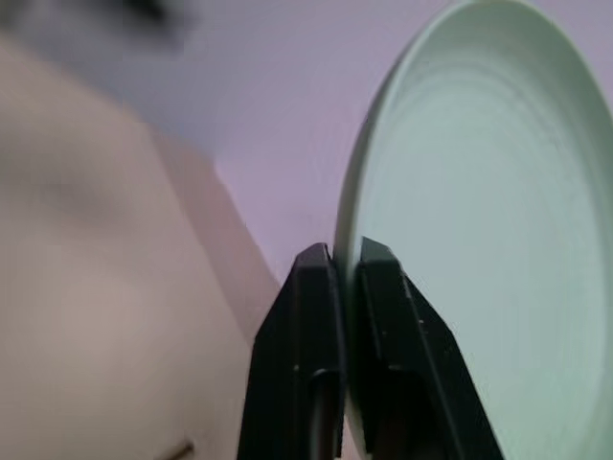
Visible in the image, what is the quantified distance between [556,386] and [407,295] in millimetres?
137

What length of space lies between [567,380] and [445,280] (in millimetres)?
85

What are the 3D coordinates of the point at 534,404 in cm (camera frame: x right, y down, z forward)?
(9.4, 7.0, 15.0)

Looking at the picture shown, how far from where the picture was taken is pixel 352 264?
78 mm

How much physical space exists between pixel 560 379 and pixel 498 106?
119 mm

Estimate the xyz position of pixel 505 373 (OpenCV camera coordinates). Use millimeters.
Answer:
(79, 56, 145)

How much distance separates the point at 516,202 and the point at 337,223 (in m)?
0.110

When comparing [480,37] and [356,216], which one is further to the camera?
[480,37]

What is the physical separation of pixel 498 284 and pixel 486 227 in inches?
0.94

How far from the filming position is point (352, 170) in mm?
87

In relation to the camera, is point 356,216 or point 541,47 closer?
point 356,216

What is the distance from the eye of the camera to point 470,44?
0.420 feet

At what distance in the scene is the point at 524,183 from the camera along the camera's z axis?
16.1 centimetres

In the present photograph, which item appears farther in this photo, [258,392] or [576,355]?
[576,355]

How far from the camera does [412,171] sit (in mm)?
124

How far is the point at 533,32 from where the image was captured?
0.466 ft

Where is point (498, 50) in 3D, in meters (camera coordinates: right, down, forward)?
(0.073, -0.066, 0.138)

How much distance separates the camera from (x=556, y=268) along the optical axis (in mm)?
173

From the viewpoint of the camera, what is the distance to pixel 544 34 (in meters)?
0.144

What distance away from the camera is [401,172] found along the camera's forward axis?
4.77 inches
